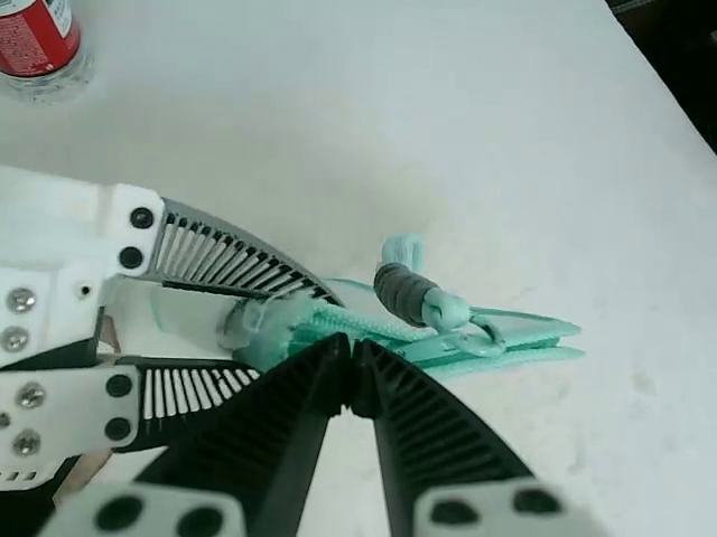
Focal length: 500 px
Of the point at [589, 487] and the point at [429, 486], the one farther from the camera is the point at [589, 487].
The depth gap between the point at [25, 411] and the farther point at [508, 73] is 0.284 metres.
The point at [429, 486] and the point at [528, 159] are 0.344 metres apart.
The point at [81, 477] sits 0.261 metres from the camera.
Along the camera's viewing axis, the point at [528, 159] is 0.384 metres out.
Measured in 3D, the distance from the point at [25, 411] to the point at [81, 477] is 0.177 metres.
